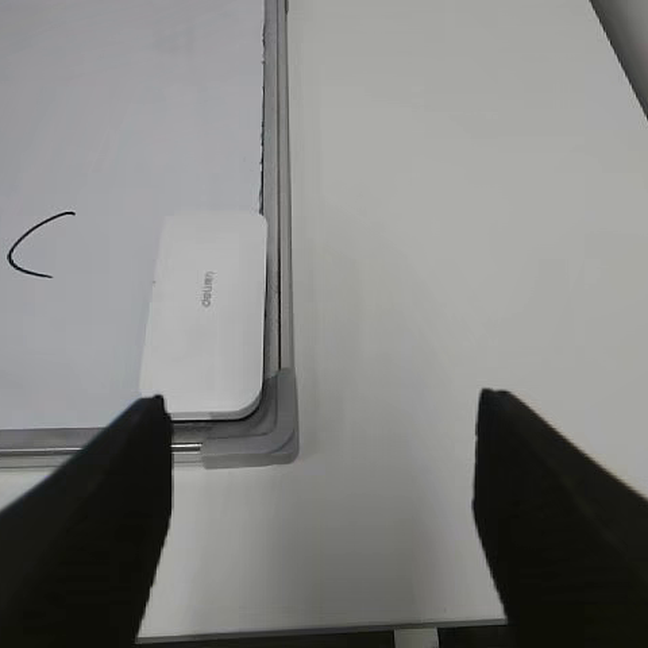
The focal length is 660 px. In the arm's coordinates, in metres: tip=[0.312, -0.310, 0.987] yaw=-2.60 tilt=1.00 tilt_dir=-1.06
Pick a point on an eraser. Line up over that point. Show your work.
Eraser: pixel (207, 313)
Spot straight below the gripper: (294, 613)
Offset right in the image ≈ -0.048 m
Offset up in the image ≈ 0.142 m
Image right, in the arm's axes = (cos(yaw), sin(yaw)) = (cos(-2.60), sin(-2.60)) = (-0.857, -0.516)
Image up, in the arm's axes = (-sin(yaw), cos(yaw)) = (0.516, -0.857)
Move = offset right × image right + offset up × image up = -0.048 × (-0.857, -0.516) + 0.142 × (0.516, -0.857) = (0.114, -0.097) m
Goal = tip + move = (0.312, -0.310) + (0.114, -0.097) = (0.426, -0.407) m
Distance to move = √(0.114² + (-0.097)²) = 0.150 m
Lined up already (within 0.02 m)? 0.150 ≥ 0.02, so no
